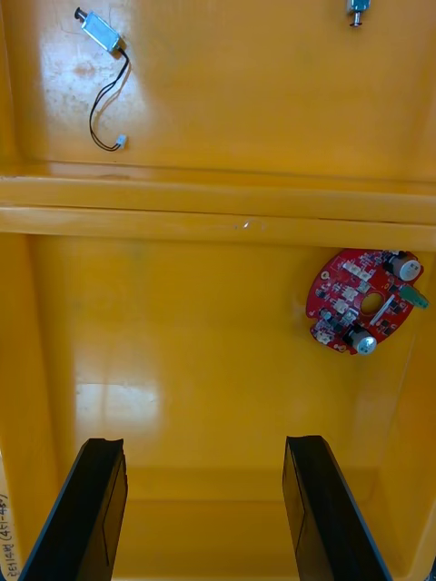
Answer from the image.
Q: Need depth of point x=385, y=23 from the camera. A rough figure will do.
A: 8 inches
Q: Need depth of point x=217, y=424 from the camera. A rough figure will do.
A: 12 inches
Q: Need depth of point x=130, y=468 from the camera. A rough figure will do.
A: 13 inches
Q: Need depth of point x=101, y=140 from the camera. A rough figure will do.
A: 9 inches
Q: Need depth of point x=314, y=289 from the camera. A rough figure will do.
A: 10 inches
